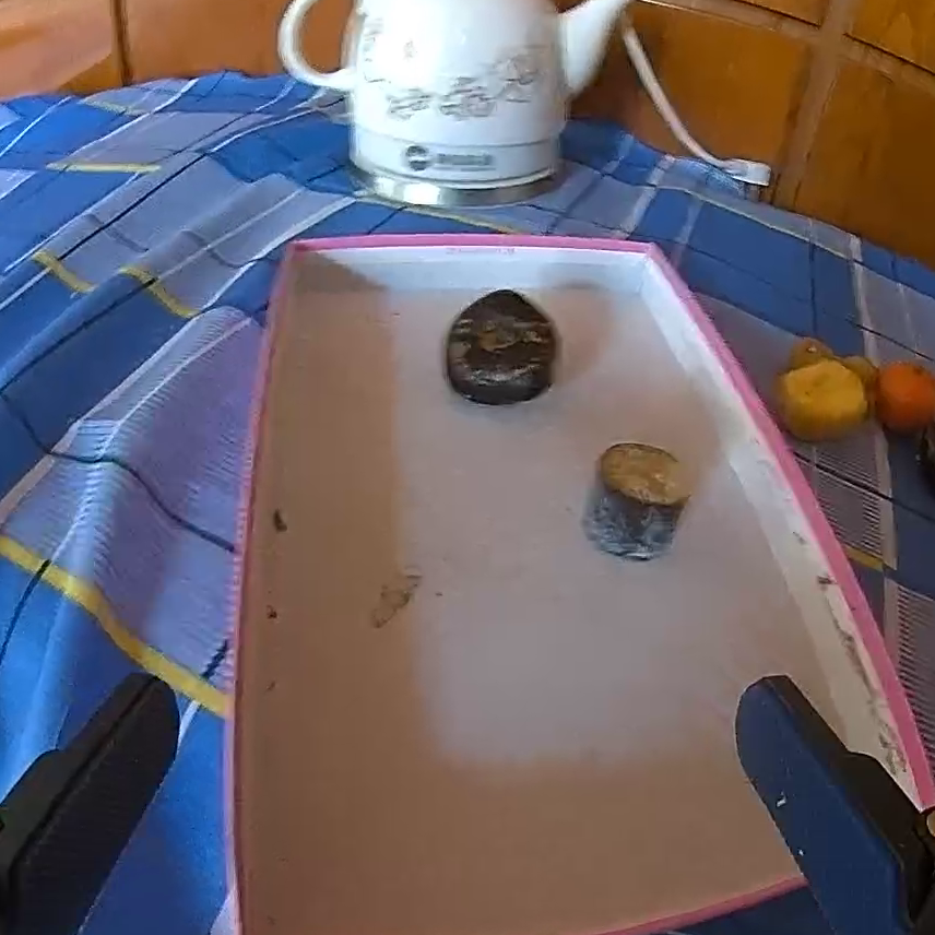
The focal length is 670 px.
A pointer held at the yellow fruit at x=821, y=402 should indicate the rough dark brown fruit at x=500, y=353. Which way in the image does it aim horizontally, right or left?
left
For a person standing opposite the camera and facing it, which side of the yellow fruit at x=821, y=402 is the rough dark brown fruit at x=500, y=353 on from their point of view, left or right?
right
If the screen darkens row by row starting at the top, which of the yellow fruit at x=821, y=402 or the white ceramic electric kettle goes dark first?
the white ceramic electric kettle
